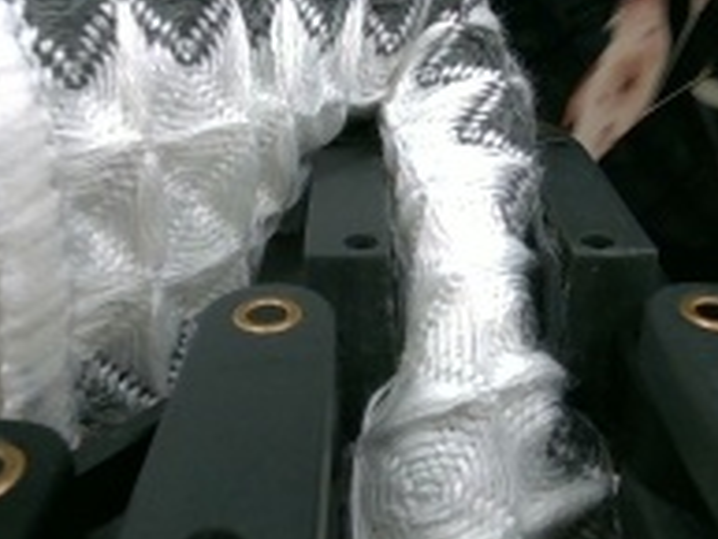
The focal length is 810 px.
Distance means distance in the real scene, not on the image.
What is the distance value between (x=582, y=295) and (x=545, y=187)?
0.02 meters

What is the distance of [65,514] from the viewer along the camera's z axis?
2.49 inches

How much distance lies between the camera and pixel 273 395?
65mm

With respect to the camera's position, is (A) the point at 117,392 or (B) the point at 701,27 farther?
(B) the point at 701,27

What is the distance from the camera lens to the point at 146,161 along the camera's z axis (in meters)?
0.09

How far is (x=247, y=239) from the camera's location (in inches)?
3.79

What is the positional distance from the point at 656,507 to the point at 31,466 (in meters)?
0.05

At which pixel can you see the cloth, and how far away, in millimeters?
[158, 117], 86 millimeters

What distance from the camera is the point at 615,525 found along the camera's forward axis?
7.8 centimetres

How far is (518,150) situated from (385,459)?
0.04 m

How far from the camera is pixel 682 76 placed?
15.2 centimetres

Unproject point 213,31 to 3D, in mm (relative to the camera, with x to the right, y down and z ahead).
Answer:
(-16, -26, 87)

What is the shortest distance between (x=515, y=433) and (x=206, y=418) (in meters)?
0.03

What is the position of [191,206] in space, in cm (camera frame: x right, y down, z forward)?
(-1.9, -0.7, 9.1)

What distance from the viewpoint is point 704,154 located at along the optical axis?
0.17 meters

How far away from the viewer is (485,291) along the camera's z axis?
84mm

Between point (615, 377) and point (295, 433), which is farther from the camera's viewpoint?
point (615, 377)

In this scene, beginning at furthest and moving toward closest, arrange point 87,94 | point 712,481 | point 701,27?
point 701,27 > point 87,94 > point 712,481
